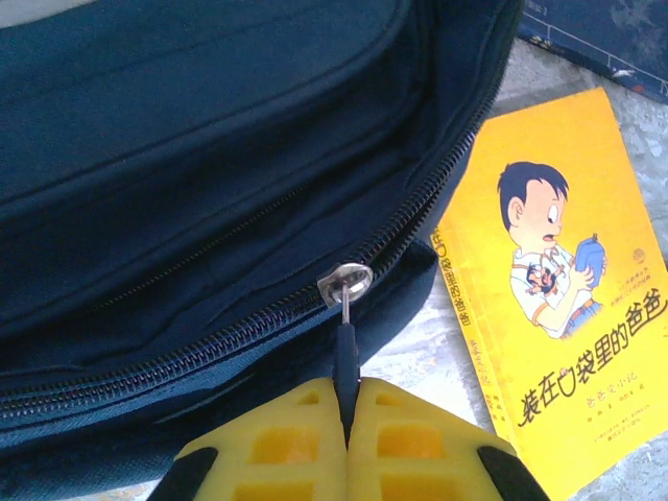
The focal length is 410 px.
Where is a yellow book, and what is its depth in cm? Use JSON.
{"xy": [555, 266], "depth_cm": 23.1}
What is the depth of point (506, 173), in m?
0.223
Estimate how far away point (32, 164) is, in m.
0.147
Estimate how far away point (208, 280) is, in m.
0.166
